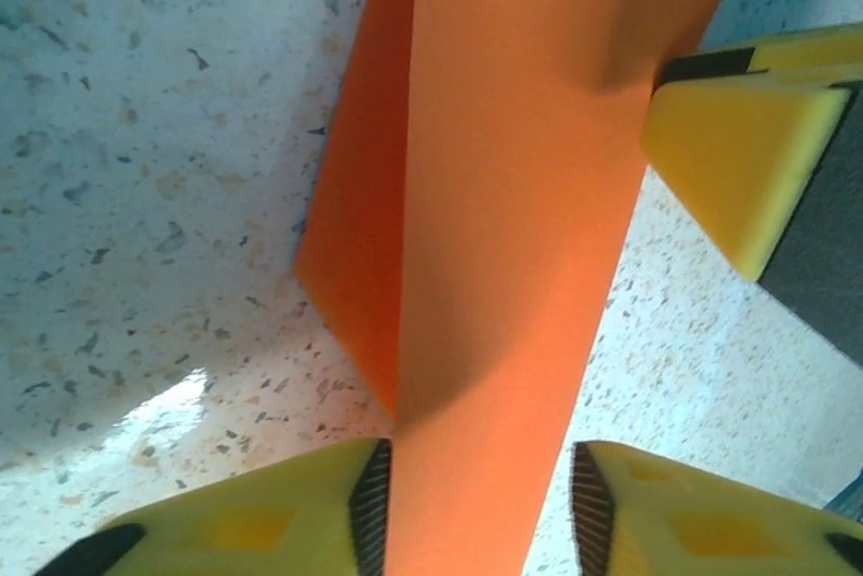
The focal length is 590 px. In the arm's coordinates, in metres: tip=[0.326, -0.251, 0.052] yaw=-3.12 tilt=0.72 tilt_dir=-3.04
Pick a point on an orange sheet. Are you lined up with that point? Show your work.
Orange sheet: at (526, 12)
Where the gripper would land if it went straight down: (368, 367)
Error right in the picture ≈ 0.041 m
Error up in the picture ≈ 0.065 m
Picture right, in the arm's axes = (cos(yaw), sin(yaw)) = (cos(-3.12), sin(-3.12)) = (-1.000, -0.022)
Picture up, in the arm's axes = (-sin(yaw), cos(yaw)) = (0.022, -1.000)
Move = error right · picture right + error up · picture up = 0.041 · (-1.000, -0.022) + 0.065 · (0.022, -1.000) = (-0.040, -0.066) m
Target = tip + move = (0.326, -0.251) + (-0.040, -0.066) = (0.286, -0.317) m
Distance to move = √((-0.040)² + (-0.066)²) = 0.077 m
Lined up (within 0.02 m)? 0.077 ≥ 0.02, so no
